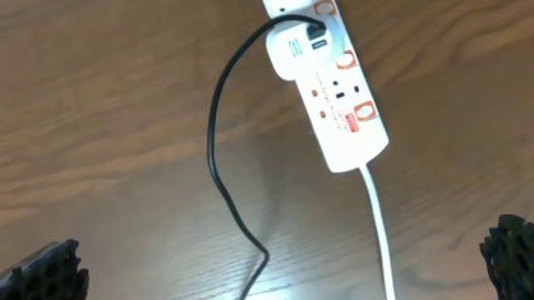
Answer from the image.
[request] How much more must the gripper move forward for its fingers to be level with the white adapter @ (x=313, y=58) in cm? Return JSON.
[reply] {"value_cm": 29.2}
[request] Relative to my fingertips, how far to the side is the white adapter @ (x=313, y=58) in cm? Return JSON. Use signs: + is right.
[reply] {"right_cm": 3.9}
